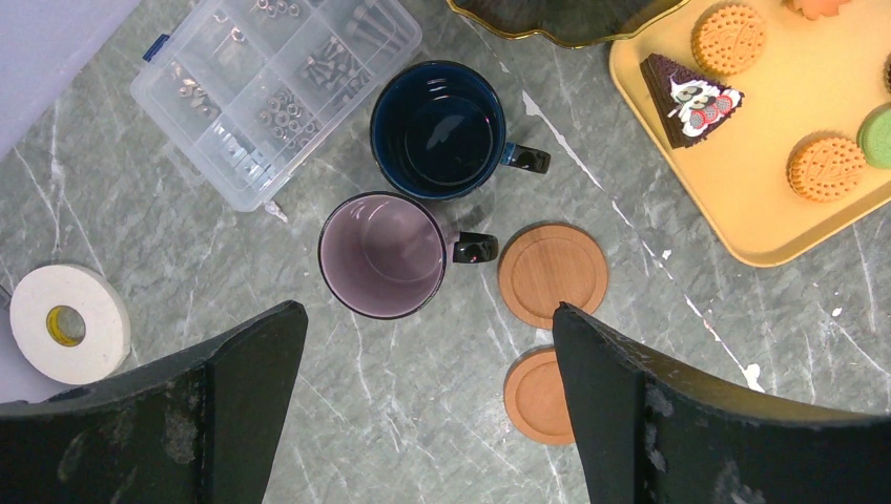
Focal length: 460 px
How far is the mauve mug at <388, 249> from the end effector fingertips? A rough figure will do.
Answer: 25 cm
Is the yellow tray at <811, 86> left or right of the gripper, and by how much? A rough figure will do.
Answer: right by 28 cm
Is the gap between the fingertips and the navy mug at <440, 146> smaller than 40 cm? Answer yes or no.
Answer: yes
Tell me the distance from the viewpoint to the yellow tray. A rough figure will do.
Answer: 34 cm
